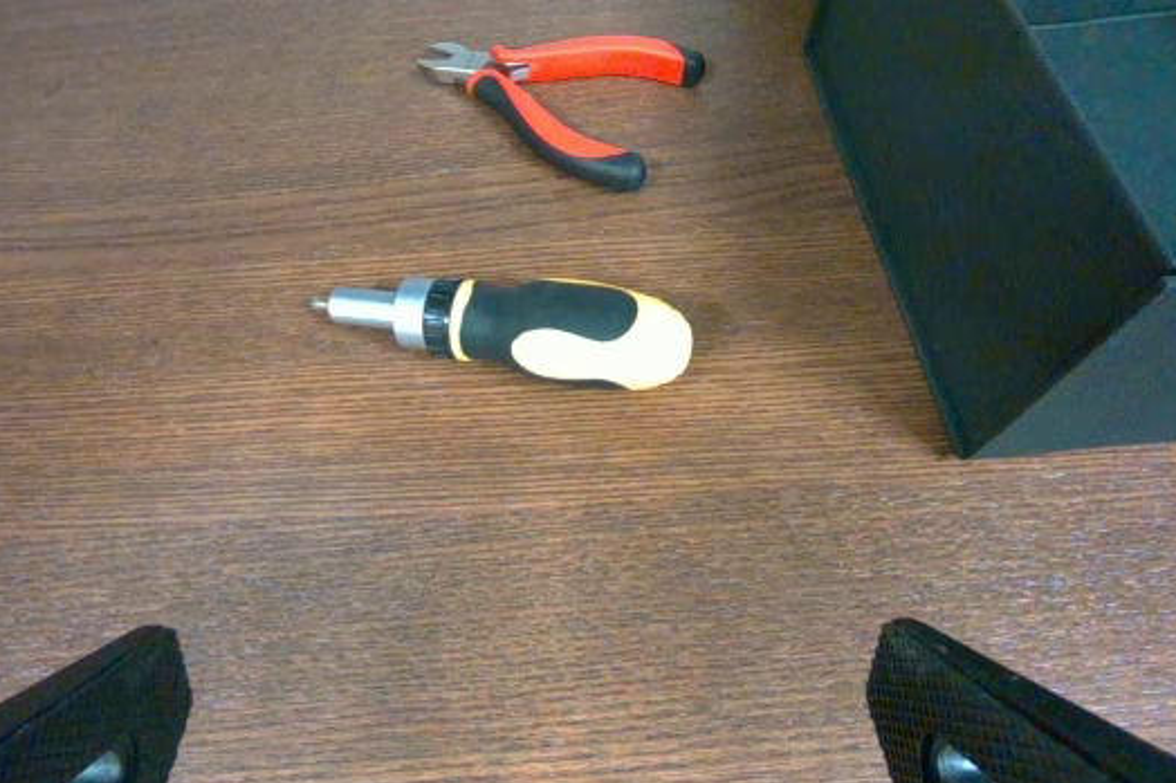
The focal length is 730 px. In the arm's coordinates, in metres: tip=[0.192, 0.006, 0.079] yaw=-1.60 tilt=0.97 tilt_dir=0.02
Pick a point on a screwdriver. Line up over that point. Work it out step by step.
Screwdriver: pixel (519, 330)
Going straight down, the gripper lands at: (555, 733)
Error right in the image ≈ -0.009 m
Error up in the image ≈ 0.100 m
Image right, in the arm's axes = (cos(yaw), sin(yaw)) = (cos(-1.60), sin(-1.60)) = (-0.029, -1.000)
Image up, in the arm's axes = (-sin(yaw), cos(yaw)) = (1.000, -0.029)
Move = error right × image right + error up × image up = -0.009 × (-0.029, -1.000) + 0.100 × (1.000, -0.029) = (0.100, 0.006) m
Target = tip + move = (0.192, 0.006) + (0.100, 0.006) = (0.292, 0.012) m
Distance to move = √(0.100² + 0.006²) = 0.100 m
Lined up before moving (within 0.02 m)? 0.100 ≥ 0.02, so no
